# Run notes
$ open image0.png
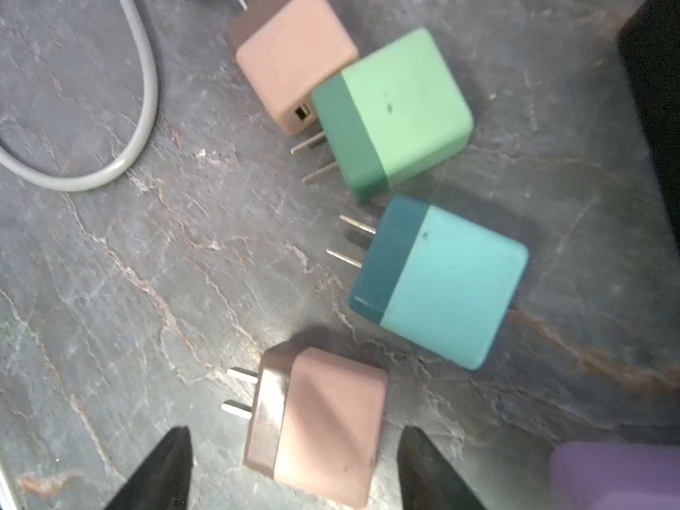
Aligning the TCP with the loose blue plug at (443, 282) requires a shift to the right.
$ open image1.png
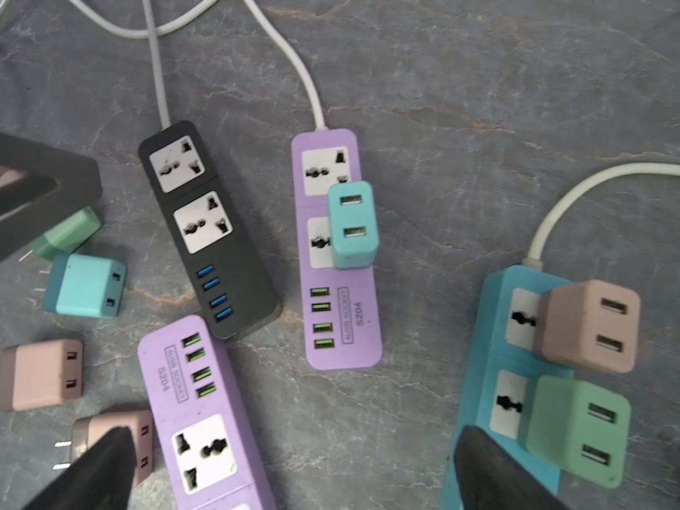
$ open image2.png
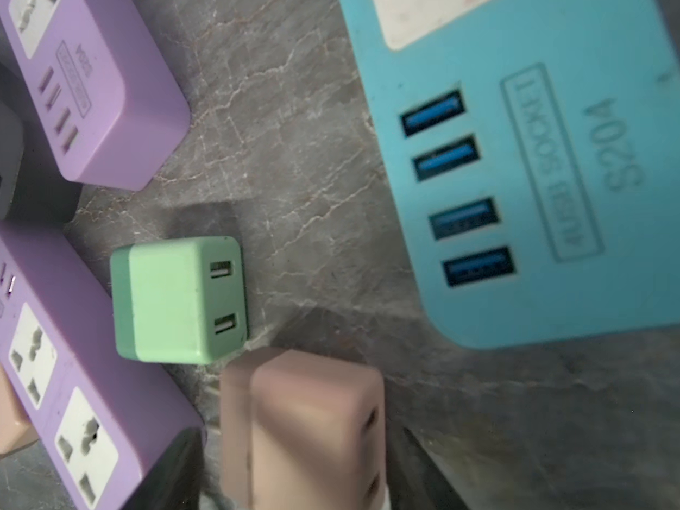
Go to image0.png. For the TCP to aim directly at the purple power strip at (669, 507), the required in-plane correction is 3.7 in to the right and 0.3 in down.
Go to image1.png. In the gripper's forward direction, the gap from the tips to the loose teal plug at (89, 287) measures 6.3 in.
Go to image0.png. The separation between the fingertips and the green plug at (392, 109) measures 4.1 in.
